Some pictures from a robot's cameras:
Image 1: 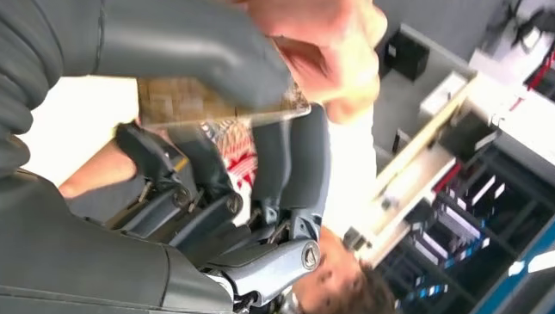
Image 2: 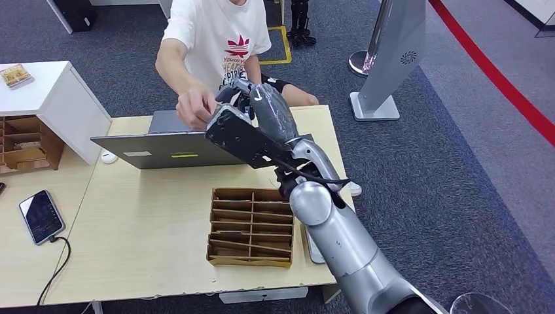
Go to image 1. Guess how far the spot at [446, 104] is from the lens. 2.45 m, roughly.
